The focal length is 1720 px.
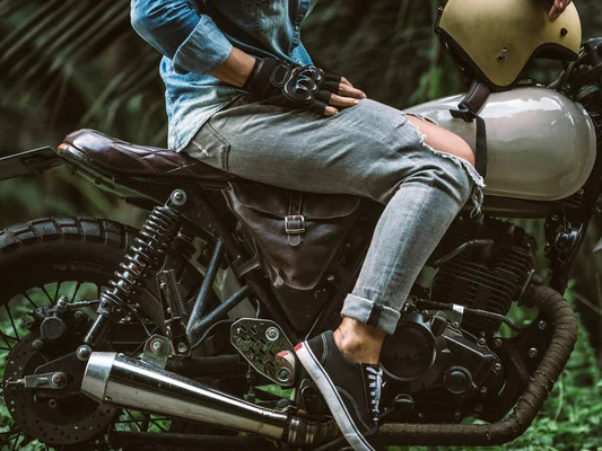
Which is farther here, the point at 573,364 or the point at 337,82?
the point at 573,364

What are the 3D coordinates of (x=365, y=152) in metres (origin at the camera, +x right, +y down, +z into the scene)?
(0.18, -0.20, 4.83)

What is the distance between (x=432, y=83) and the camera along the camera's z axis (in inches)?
332

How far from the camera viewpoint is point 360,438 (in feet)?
15.4

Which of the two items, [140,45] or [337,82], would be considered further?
[140,45]

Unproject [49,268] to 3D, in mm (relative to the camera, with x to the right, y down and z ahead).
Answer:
(-799, 138, 5447)

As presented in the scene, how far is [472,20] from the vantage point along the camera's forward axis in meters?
5.35

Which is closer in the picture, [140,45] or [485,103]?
[485,103]

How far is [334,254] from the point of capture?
5.12m

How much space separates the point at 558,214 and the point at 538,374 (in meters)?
0.57

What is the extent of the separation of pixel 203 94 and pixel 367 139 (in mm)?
552

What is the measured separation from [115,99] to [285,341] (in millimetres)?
4050

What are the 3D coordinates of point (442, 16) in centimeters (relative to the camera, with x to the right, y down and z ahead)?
(45, -67, 552)

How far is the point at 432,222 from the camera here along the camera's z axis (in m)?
4.79

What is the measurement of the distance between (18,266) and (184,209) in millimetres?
589

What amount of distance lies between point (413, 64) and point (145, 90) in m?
1.45

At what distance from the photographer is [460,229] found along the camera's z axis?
5415 mm

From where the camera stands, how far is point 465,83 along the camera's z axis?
220 inches

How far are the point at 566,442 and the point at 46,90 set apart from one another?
4.02 metres

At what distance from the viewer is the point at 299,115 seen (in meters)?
4.90

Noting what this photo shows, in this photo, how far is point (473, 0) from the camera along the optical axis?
5372 millimetres
